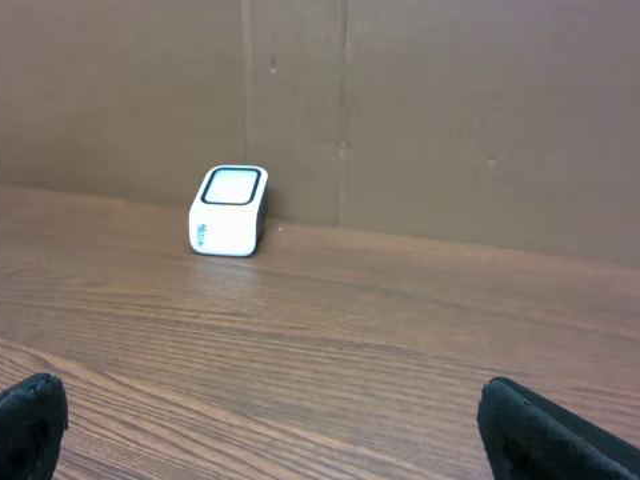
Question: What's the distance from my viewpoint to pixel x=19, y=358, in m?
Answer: roughly 0.367 m

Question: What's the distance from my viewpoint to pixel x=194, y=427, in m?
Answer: roughly 0.311 m

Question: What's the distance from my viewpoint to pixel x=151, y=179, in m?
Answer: roughly 0.733 m

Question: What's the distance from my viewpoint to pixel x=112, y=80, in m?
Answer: roughly 0.679 m

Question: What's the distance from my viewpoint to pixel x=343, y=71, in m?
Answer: roughly 0.572 m

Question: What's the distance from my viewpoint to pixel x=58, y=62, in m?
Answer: roughly 0.698 m

